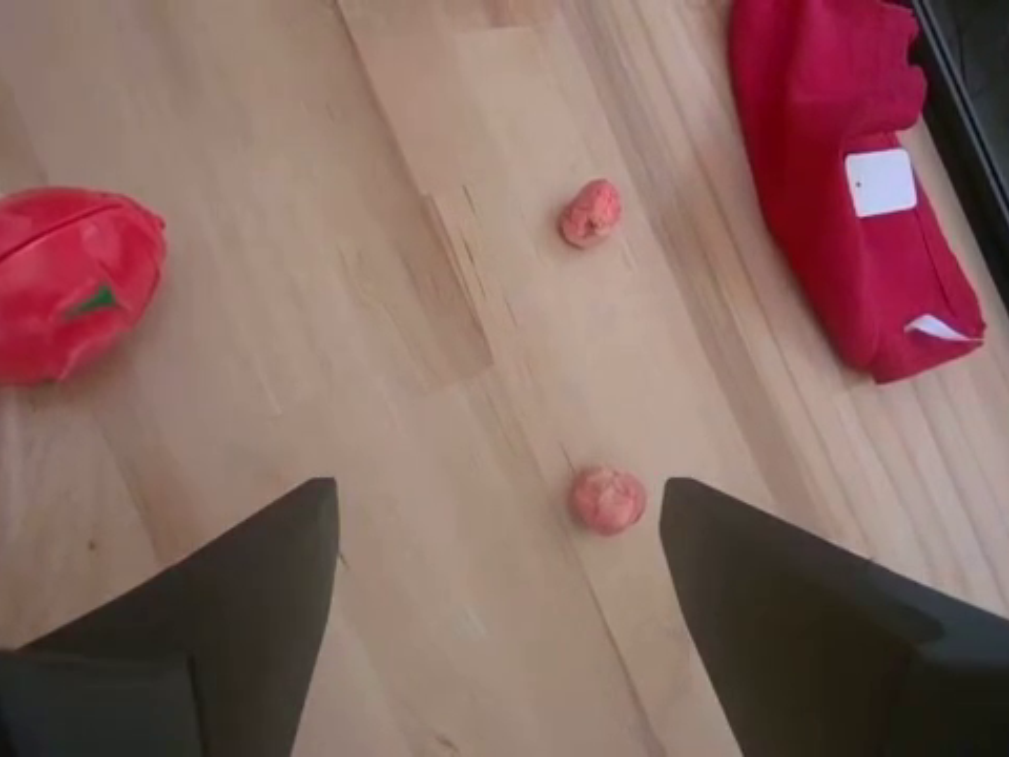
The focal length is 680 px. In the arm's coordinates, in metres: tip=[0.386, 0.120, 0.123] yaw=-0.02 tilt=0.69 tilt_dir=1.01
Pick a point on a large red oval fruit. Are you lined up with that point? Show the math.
Large red oval fruit: pixel (28, 255)
Spot straight below the gripper: (318, 518)
Error right in the picture ≈ -0.086 m
Error up in the picture ≈ 0.061 m
Picture right, in the arm's axes = (cos(yaw), sin(yaw)) = (cos(-0.02), sin(-0.02)) = (1.000, -0.020)
Picture up, in the arm's axes = (-sin(yaw), cos(yaw)) = (0.020, 1.000)
Move = error right × picture right + error up × picture up = -0.086 × (1.000, -0.020) + 0.061 × (0.020, 1.000) = (-0.085, 0.063) m
Goal = tip + move = (0.386, 0.120) + (-0.085, 0.063) = (0.301, 0.183) m
Length of the move = √((-0.085)² + 0.063²) = 0.106 m
Lined up (within 0.02 m)? 0.106 ≥ 0.02, so no
